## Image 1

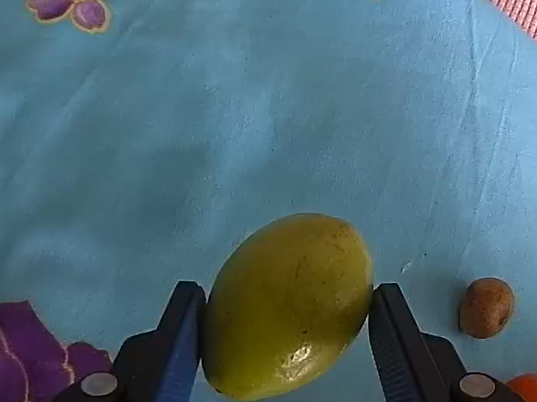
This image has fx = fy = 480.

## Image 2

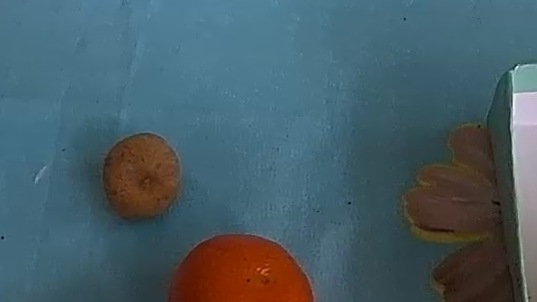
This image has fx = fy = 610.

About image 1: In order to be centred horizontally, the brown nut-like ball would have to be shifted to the left.
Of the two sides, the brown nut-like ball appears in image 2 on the left.
